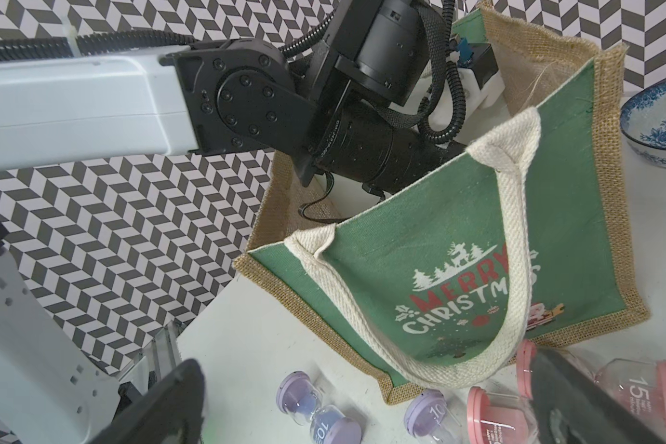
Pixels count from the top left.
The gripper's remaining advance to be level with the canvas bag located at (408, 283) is 11.0 centimetres.
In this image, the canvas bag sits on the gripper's right.
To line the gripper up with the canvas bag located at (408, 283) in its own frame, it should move 4.1 centimetres right and 6.6 centimetres down.
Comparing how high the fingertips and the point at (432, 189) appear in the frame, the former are lower.
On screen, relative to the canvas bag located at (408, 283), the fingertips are lower.
